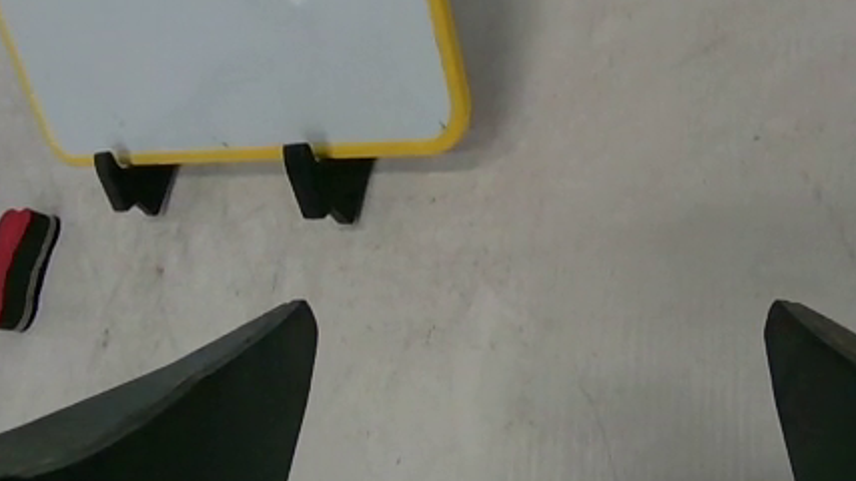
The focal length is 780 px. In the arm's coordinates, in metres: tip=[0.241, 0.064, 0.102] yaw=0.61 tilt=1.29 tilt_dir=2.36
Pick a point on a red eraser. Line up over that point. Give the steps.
Red eraser: pixel (7, 303)
Spot straight below the gripper: (720, 394)
Gap right in the image ≈ -0.409 m
Gap up in the image ≈ 0.082 m
Image right, in the arm's axes = (cos(yaw), sin(yaw)) = (cos(0.61), sin(0.61)) = (0.820, 0.573)
Image up, in the arm's axes = (-sin(yaw), cos(yaw)) = (-0.573, 0.820)
Move = gap right * image right + gap up * image up = -0.409 * (0.820, 0.573) + 0.082 * (-0.573, 0.820) = (-0.382, -0.167) m
Goal = tip + move = (0.241, 0.064) + (-0.382, -0.167) = (-0.141, -0.103) m
Length of the move = sqrt((-0.382)^2 + (-0.167)^2) = 0.417 m
Already lined up (within 0.02 m)? 0.417 >= 0.02, so no
